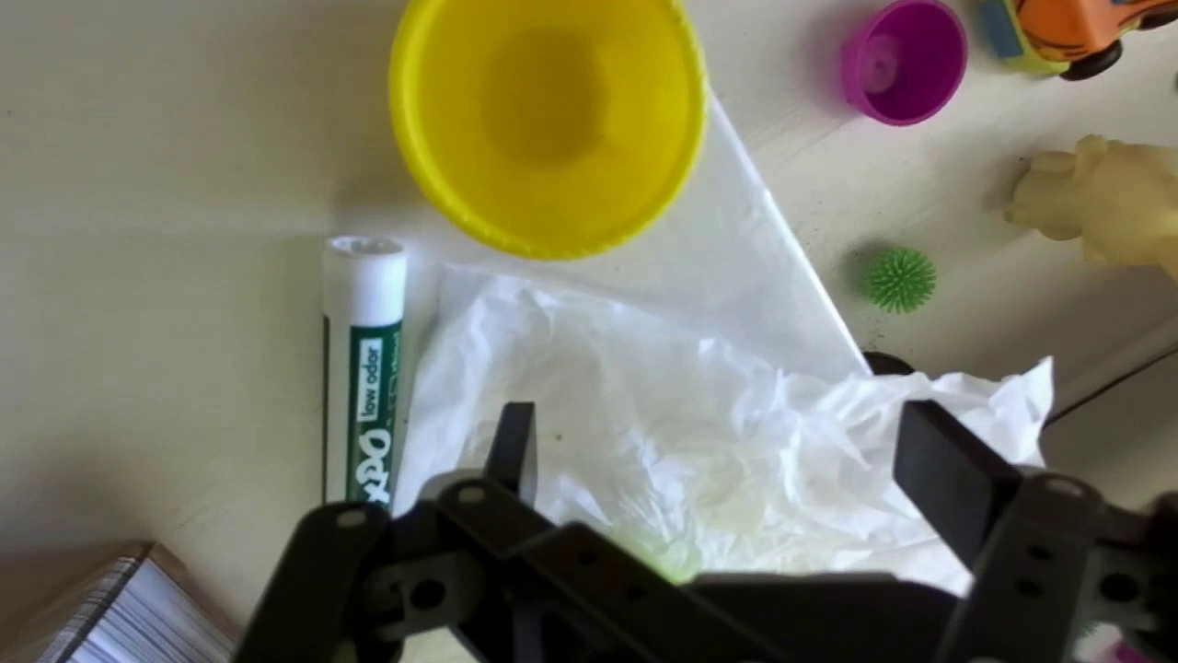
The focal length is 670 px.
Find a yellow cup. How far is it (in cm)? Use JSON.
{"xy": [546, 88], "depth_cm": 15.3}
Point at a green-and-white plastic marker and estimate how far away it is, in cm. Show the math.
Pixel: (362, 259)
Edge pixels: (325, 371), (398, 371)
Size in pixels = 398 − 325 = 73 px
Physical size ≈ 1.7 cm
Depth = focal length × physical size ÷ size in pixels = 670 × 1.7 ÷ 73 = 15.6 cm
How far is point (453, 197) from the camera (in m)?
0.131
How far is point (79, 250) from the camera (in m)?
0.158
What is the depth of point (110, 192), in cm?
15.4
